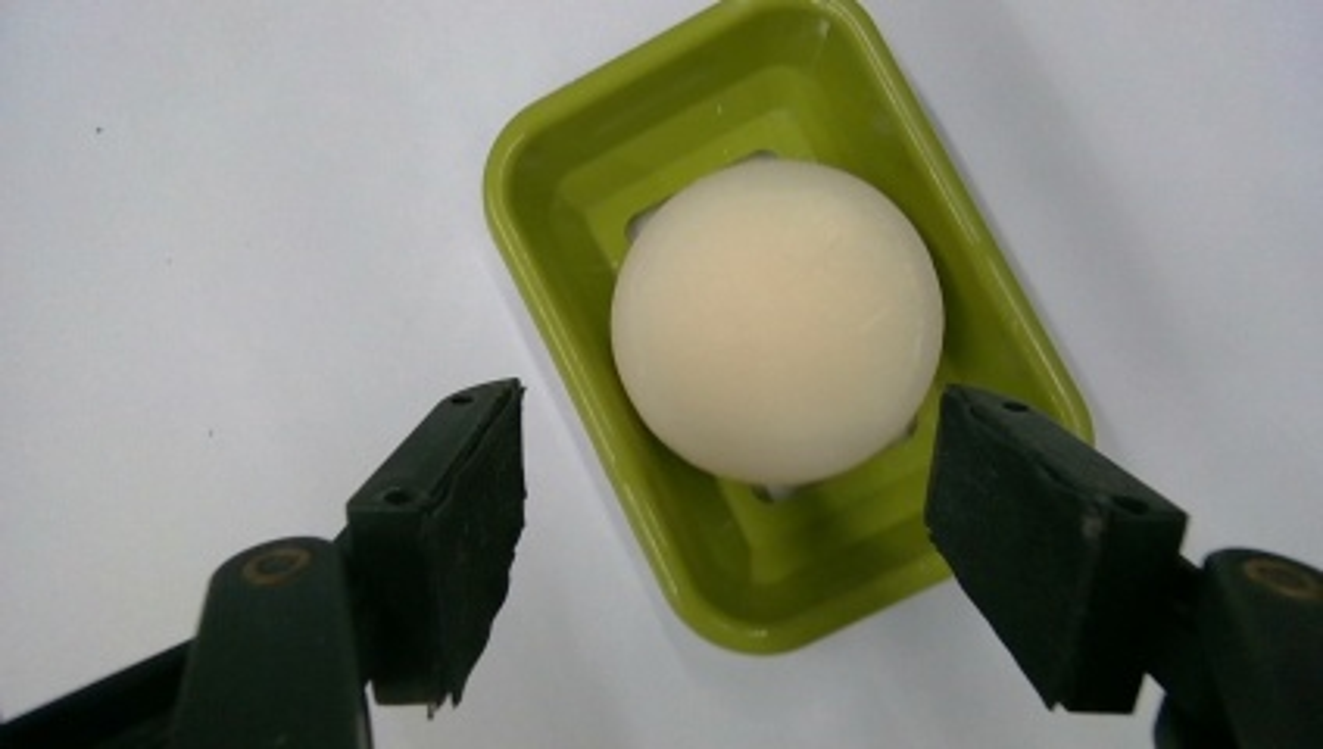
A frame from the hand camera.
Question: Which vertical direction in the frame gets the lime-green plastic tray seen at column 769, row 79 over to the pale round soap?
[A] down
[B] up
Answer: [A]

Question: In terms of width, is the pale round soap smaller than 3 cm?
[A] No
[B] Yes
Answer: [A]

